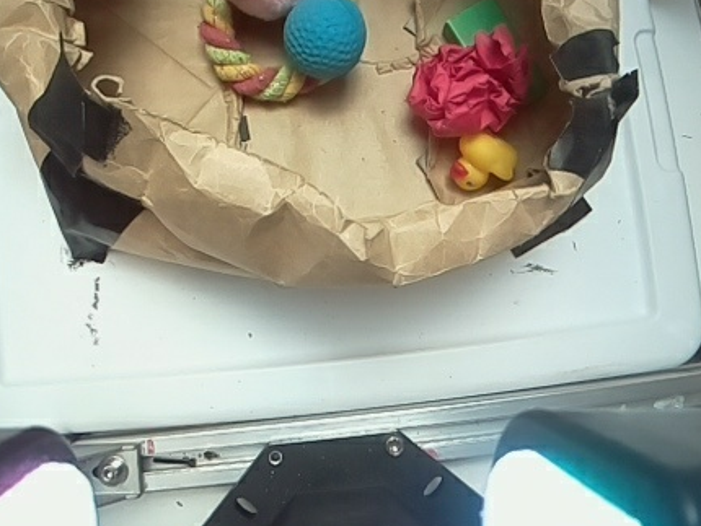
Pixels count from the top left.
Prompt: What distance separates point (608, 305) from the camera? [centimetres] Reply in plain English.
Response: Measured from the camera, point (608, 305) is 30.9 centimetres away.

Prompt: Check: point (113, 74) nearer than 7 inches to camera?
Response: No

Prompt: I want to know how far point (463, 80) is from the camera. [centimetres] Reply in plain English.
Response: The distance from the camera to point (463, 80) is 27.3 centimetres.

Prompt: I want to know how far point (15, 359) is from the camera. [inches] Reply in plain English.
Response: Point (15, 359) is at a depth of 10.5 inches.

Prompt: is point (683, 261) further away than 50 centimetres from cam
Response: No

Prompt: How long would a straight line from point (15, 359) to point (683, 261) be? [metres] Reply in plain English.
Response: Between point (15, 359) and point (683, 261), the distance is 0.374 metres.

